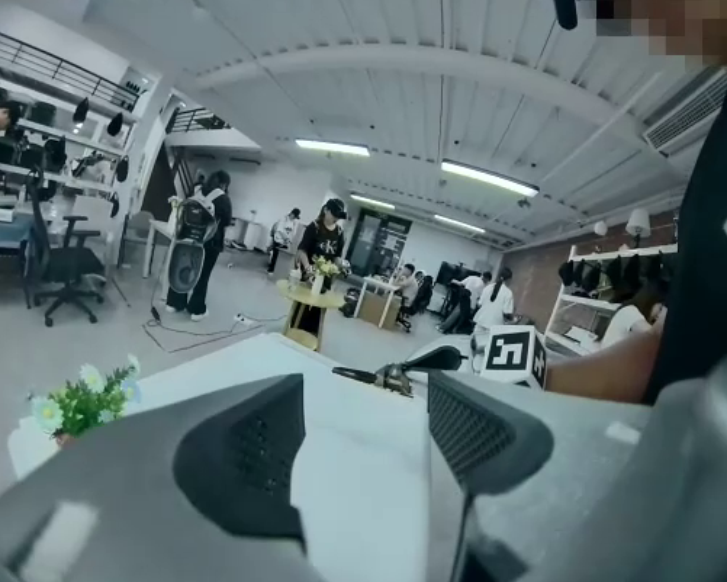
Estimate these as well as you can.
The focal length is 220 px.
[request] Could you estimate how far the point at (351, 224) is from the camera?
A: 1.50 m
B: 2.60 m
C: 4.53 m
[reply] C
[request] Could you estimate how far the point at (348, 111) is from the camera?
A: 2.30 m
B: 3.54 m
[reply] A
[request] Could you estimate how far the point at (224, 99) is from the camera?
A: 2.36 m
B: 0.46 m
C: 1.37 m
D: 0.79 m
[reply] A
